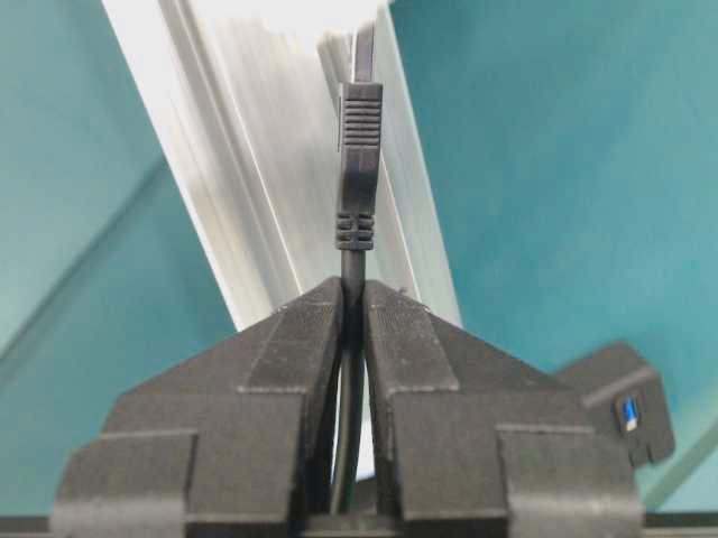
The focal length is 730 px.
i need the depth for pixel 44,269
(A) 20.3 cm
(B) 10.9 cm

A

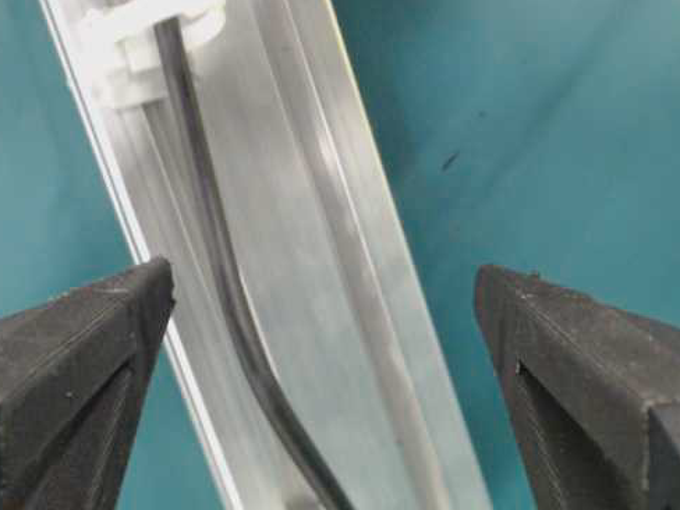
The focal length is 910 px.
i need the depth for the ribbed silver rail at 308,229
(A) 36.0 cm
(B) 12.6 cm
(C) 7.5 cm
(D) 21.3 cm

D

